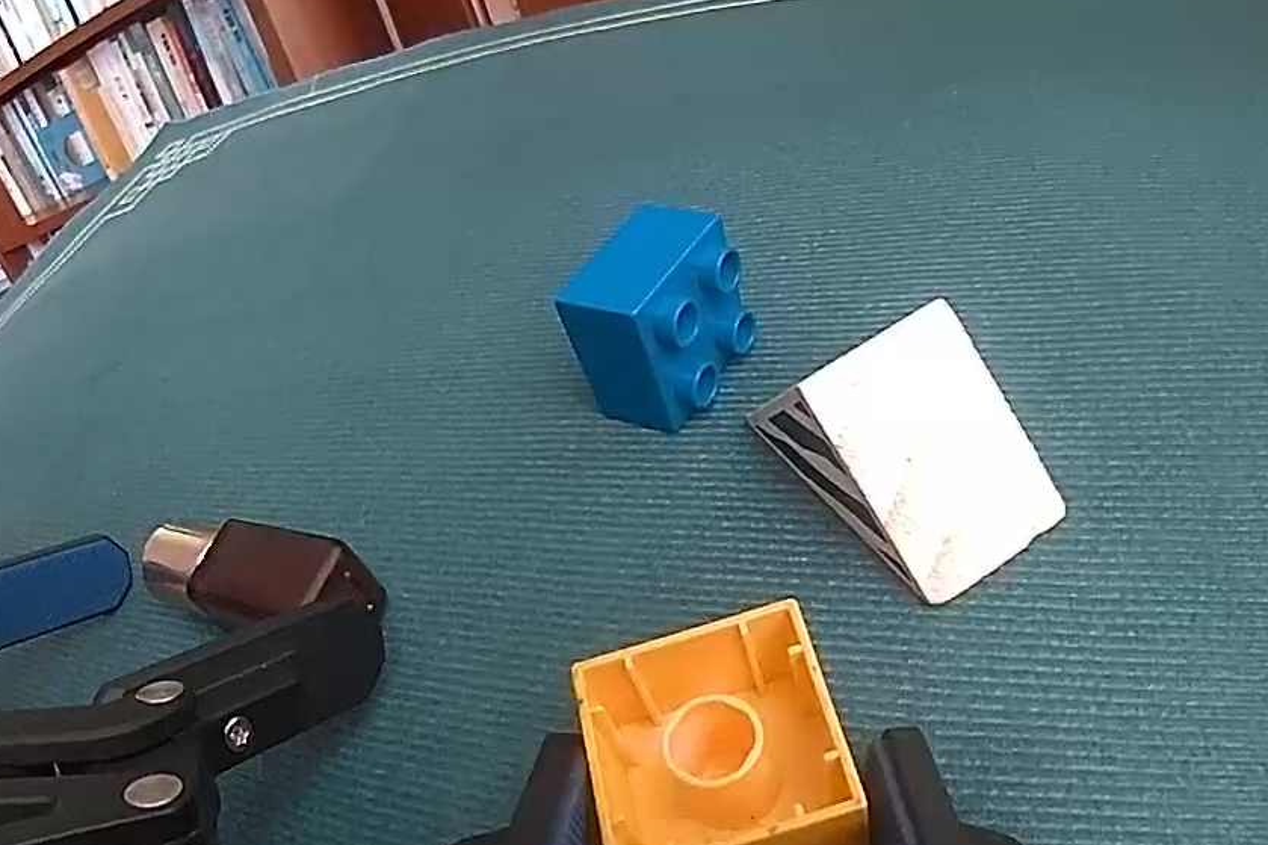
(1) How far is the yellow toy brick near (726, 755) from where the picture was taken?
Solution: Roughly 11.8 cm from the viewpoint.
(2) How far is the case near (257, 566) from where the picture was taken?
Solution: Roughly 15.7 cm from the viewpoint.
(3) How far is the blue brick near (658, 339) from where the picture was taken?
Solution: Roughly 16.4 cm from the viewpoint.
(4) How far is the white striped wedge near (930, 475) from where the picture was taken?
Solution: Roughly 14.1 cm from the viewpoint.
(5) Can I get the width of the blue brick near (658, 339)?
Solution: I'd put it at 3.4 cm.
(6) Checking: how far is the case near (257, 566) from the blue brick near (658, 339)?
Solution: About 8.5 cm.
